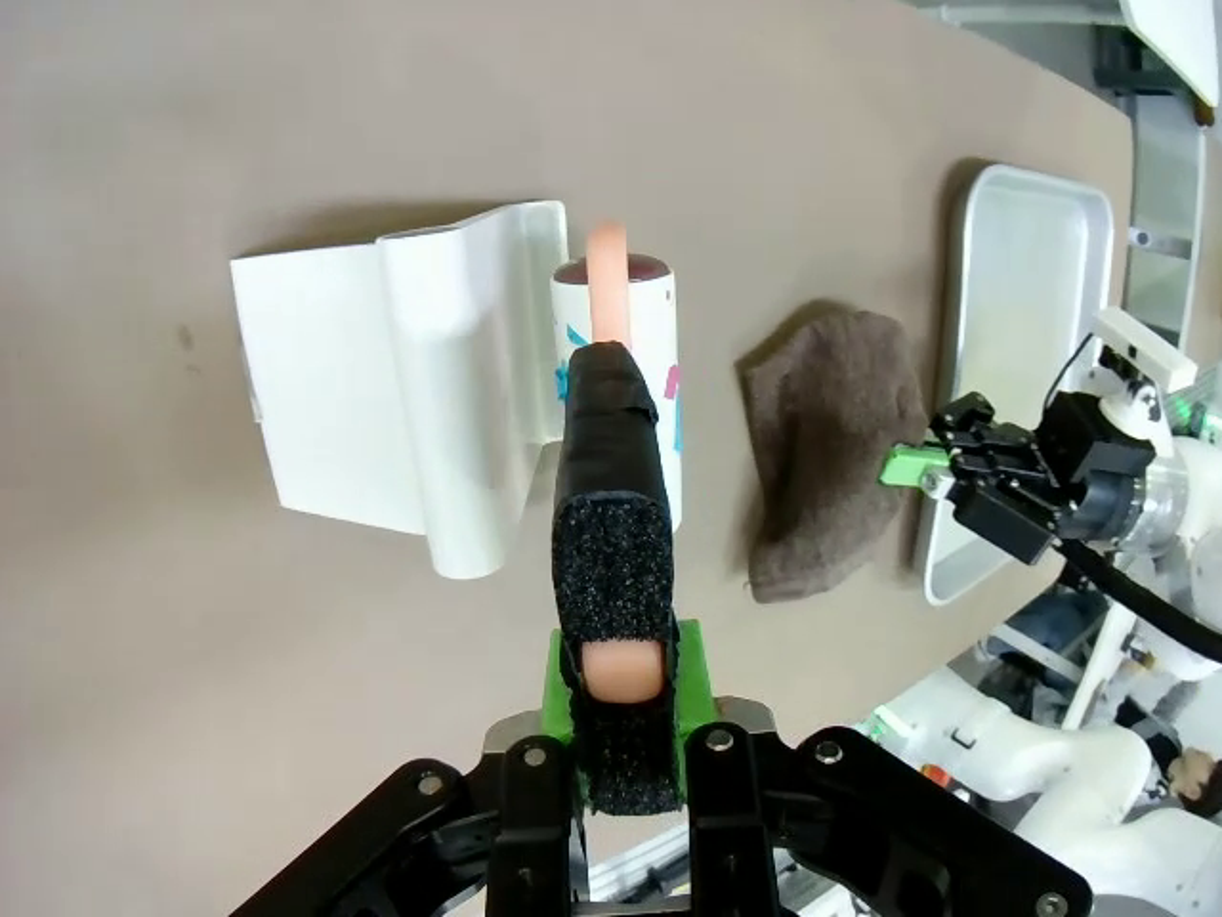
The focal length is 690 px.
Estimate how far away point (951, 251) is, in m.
0.436
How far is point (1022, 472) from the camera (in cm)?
33.0
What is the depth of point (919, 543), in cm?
54.3
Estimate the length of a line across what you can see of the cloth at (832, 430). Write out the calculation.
Real size ≈ 17.3 cm
Opposite edges: (826, 300), (841, 582)
Size in the image = √((841 - 826)² + (582 - 300)²) = 282 px
